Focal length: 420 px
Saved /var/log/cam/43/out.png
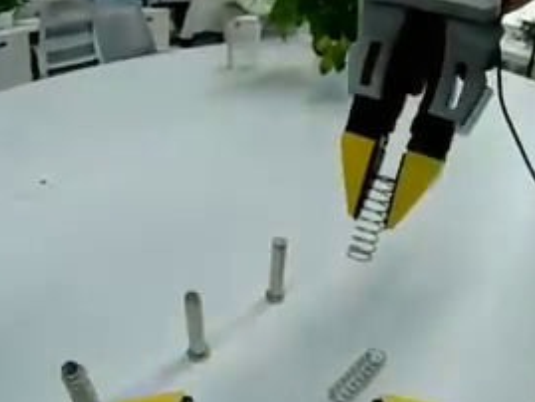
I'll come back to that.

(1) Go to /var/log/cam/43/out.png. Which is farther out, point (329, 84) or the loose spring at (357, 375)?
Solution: Point (329, 84)
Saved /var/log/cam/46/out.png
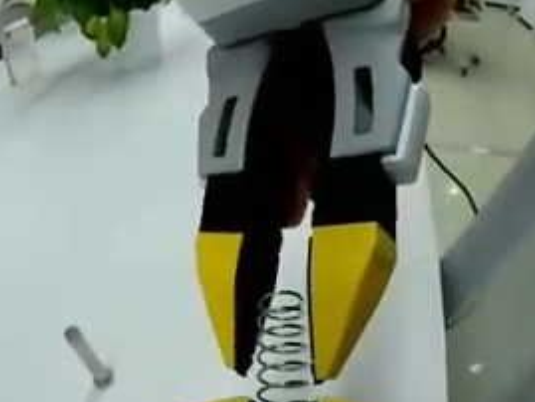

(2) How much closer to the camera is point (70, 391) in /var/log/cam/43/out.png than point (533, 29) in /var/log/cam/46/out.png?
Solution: 138.6 in
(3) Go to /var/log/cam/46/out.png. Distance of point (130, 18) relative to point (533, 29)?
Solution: Approx. 184.6 in
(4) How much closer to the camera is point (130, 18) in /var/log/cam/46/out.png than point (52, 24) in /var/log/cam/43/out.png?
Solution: 70.0 in
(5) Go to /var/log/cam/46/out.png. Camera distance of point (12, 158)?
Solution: Approx. 21.4 in
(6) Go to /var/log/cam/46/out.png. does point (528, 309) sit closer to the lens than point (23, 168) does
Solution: Yep
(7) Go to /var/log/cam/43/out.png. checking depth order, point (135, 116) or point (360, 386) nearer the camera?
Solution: Point (360, 386)
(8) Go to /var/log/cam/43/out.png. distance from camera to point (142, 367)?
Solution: Approx. 10.8 in
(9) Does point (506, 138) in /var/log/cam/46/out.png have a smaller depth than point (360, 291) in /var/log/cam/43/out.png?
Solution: Nope
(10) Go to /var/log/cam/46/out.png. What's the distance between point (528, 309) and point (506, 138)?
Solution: Approx. 85.4 in
